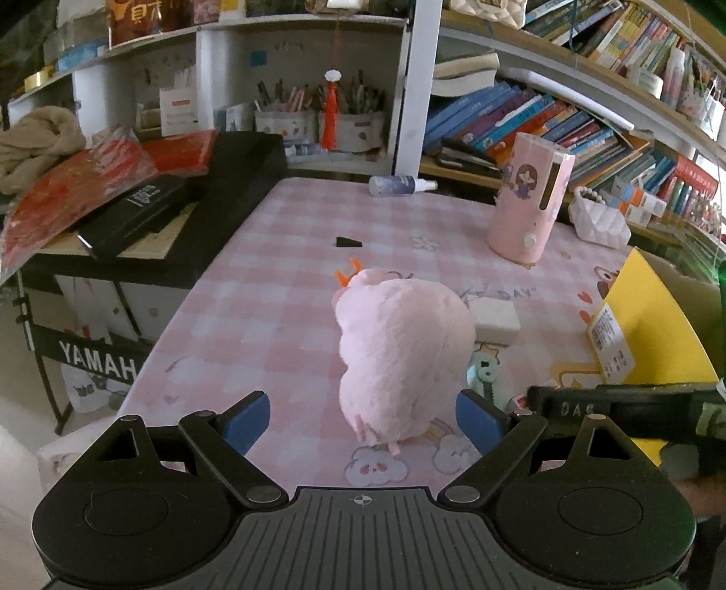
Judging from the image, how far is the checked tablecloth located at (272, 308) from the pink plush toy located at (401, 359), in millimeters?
Somewhere around 170 mm.
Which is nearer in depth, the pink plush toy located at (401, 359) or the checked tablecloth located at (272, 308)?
The pink plush toy, by the look of it.
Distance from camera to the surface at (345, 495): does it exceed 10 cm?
No
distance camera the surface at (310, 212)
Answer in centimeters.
Roughly 46.0 cm from the viewpoint.
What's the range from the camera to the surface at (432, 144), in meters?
About 0.571 m from the camera.
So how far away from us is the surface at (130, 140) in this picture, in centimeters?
The surface at (130, 140) sits about 48.1 cm away.
